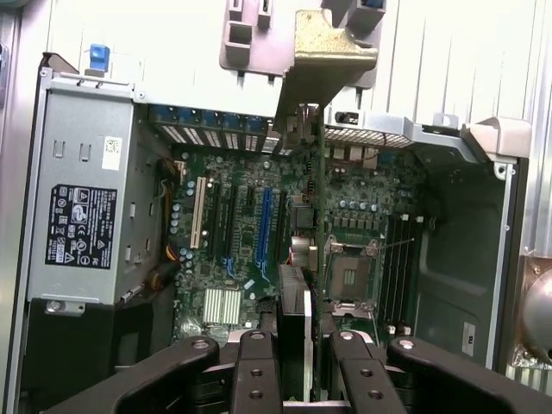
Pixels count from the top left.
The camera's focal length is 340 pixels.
Checking: how far is the black sticker at 79,241 from the motherboard at 230,228? Answer: 18.1 centimeters
To grasp the black sticker at 79,241, what opening width is needed? Answer: 5.0 centimeters
